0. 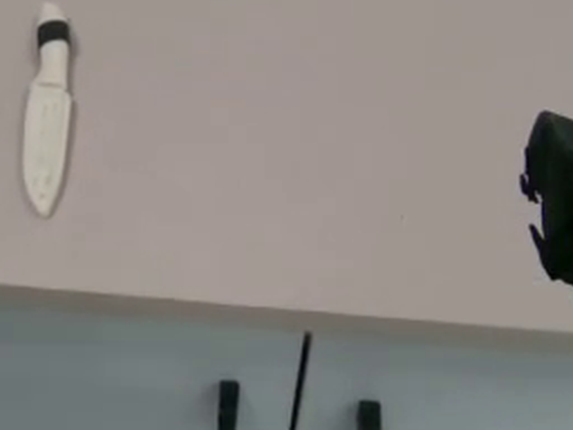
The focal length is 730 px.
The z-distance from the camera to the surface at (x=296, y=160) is 410mm.
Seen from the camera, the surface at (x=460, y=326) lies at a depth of 349mm.
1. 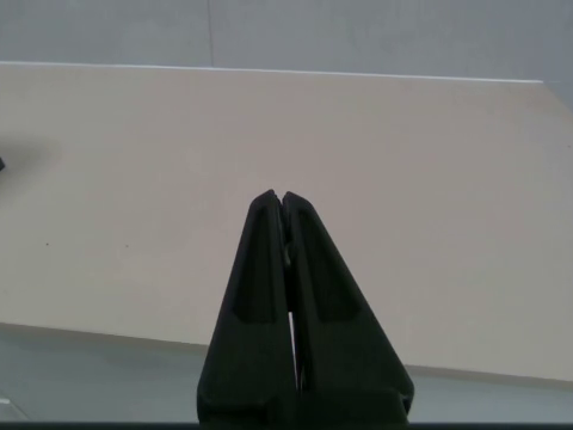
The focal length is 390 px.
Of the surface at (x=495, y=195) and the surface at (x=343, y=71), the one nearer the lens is the surface at (x=495, y=195).
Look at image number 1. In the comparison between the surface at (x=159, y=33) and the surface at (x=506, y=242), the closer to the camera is the surface at (x=506, y=242).
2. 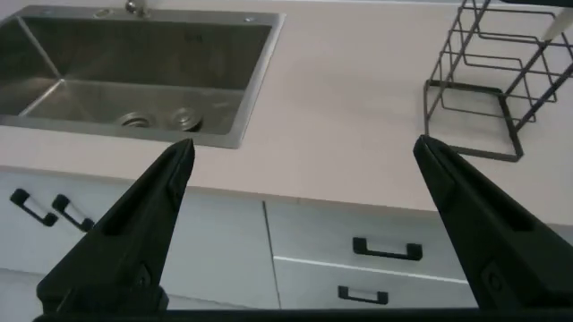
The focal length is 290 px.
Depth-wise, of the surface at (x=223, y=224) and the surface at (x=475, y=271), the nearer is the surface at (x=475, y=271).
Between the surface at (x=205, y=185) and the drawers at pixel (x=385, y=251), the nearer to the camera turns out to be the surface at (x=205, y=185).
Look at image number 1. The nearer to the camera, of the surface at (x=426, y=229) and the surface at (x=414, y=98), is the surface at (x=426, y=229).
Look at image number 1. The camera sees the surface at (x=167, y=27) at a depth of 697mm.
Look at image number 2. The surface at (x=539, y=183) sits 342mm from the camera.
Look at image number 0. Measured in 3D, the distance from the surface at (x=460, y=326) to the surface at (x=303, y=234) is 85mm.
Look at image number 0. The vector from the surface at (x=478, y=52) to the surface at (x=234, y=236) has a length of 232mm.
